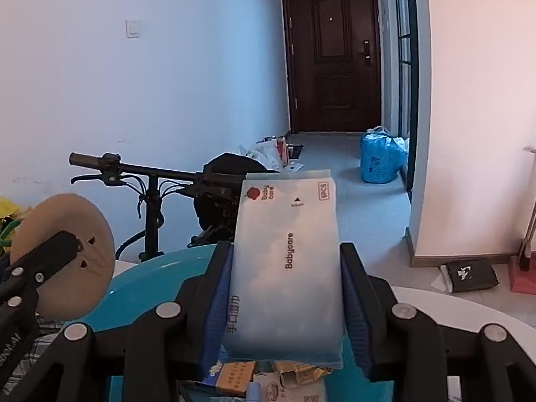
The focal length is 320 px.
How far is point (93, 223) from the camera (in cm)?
17.9
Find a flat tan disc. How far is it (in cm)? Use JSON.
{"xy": [64, 216], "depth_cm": 15.8}
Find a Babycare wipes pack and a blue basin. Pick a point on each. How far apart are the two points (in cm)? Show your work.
Babycare wipes pack: at (285, 263), depth ≈ 10.6 cm
Blue basin: at (143, 278), depth ≈ 35.4 cm
Gap across the image ≈ 20.4 cm
Depth gap = 35.4 - 10.6 = 24.8 cm
Distance = sqrt(gap across the image^2 + depth gap^2) = sqrt(20.4^2 + 24.8^2) = 32.1 cm
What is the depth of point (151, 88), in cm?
139.9
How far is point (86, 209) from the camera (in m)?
0.17
